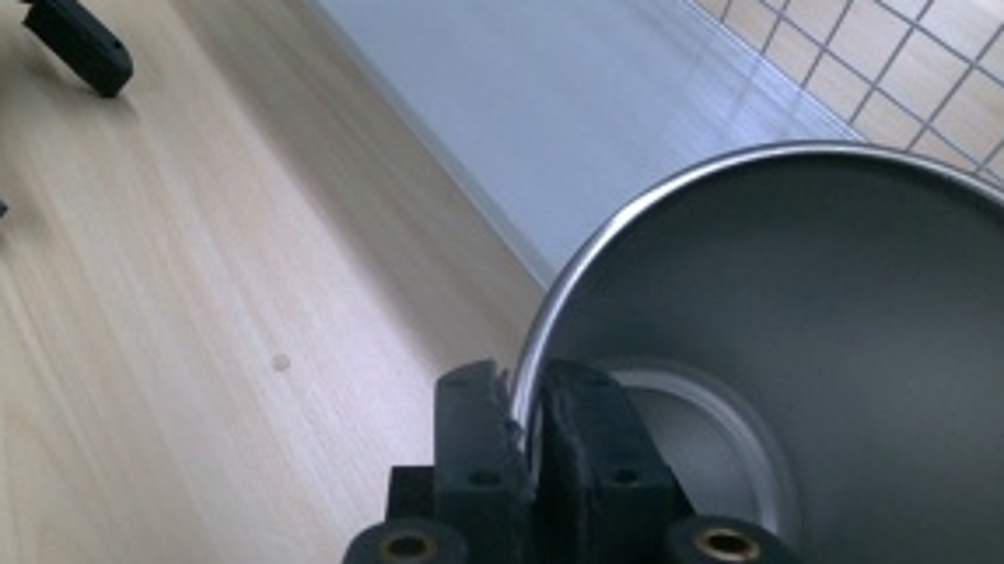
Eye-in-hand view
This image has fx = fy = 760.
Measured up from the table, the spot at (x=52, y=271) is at 0 inches.
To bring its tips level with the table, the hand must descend 4 inches.
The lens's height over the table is 8 inches.
